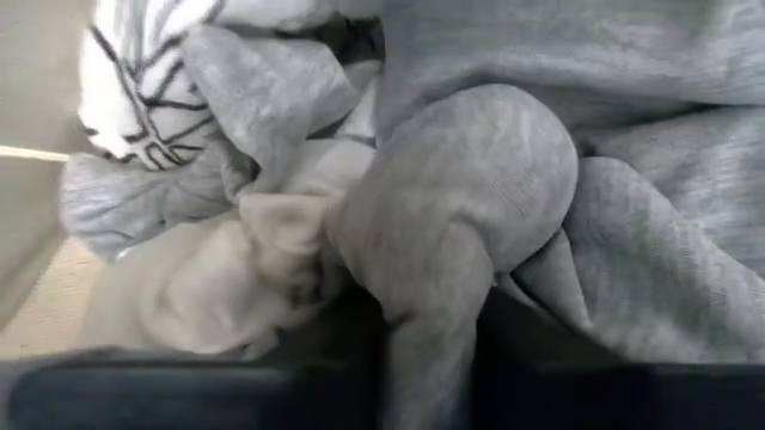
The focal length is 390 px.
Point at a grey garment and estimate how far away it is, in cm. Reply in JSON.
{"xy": [479, 190], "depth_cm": 7.8}
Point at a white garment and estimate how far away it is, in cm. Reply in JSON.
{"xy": [227, 275], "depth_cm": 9.6}
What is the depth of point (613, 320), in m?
0.09
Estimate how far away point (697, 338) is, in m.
0.09
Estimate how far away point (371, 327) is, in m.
0.07
